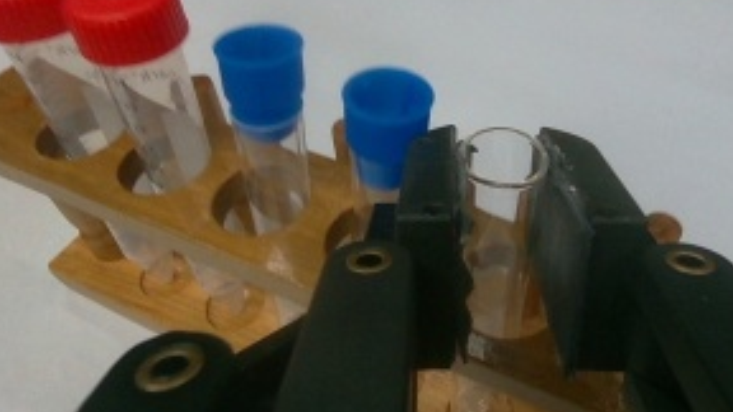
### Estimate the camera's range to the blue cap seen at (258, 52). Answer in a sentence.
The distance from the camera to the blue cap seen at (258, 52) is 0.106 metres.

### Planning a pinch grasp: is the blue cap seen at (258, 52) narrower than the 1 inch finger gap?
Yes.

